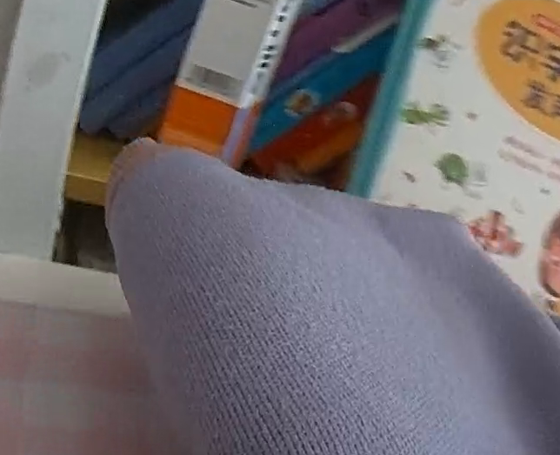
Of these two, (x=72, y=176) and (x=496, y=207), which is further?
(x=496, y=207)

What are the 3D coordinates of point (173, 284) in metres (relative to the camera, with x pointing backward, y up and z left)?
(-0.159, -0.014, 0.026)

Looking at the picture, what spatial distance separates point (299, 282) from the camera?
16.3 cm

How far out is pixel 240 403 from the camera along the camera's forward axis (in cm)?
13.2

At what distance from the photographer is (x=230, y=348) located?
0.142m

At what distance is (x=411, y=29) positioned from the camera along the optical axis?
365mm

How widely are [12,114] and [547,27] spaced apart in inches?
12.59

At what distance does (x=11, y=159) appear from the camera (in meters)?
0.314

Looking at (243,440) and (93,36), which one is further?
(93,36)

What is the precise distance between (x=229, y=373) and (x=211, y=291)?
2.5cm

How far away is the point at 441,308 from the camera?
0.623 feet

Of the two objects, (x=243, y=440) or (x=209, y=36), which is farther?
(x=209, y=36)

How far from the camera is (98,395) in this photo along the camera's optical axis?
0.832 feet

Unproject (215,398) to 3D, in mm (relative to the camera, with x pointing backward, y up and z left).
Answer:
(-132, -35, 14)

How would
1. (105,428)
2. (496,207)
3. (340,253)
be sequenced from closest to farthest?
1. (340,253)
2. (105,428)
3. (496,207)

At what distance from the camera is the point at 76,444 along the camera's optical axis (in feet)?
0.734

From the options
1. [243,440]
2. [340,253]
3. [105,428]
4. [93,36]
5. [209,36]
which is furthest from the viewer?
[209,36]

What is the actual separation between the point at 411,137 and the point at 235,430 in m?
0.273

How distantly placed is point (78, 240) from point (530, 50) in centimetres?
30.1

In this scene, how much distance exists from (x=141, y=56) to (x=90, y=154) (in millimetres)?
69

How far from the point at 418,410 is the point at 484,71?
0.281 m

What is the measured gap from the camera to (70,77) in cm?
30.4

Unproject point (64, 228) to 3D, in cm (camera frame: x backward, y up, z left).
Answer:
(-37.8, 0.2, 13.0)
